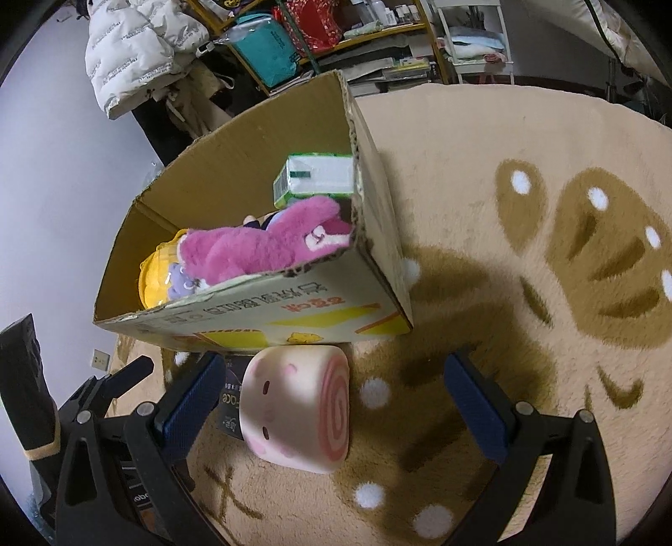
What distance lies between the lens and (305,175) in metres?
0.140

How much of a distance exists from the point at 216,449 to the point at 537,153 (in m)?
0.402

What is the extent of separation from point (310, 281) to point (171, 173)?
0.204 m

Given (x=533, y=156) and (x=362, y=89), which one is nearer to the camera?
(x=533, y=156)

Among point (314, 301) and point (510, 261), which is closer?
point (314, 301)

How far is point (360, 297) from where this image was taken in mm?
98

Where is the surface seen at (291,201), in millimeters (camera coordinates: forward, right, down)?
(157, -28, -49)

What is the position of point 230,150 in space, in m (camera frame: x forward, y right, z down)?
(0.180, -0.085, -0.104)

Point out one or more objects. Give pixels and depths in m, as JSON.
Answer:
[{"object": "green tissue pack", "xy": [315, 179], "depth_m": 0.142}, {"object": "round beige rug", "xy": [524, 209], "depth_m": 0.154}, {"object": "yellow plush pouch", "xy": [151, 281], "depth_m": 0.196}, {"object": "cardboard box", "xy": [293, 318], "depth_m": 0.118}, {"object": "pink swirl roll plush", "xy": [298, 412], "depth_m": 0.115}, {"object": "black tissue pack", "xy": [231, 395], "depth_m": 0.168}]

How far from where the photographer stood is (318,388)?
12.0 cm

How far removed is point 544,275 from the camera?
13.2 cm

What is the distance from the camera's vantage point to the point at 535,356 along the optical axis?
11.8 cm

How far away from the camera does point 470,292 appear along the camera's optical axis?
6.03 inches

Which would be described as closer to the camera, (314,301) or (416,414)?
(314,301)

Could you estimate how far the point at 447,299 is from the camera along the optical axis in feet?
0.521

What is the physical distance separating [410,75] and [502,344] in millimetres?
983

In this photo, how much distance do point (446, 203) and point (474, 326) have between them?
10.2cm

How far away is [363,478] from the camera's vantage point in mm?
131
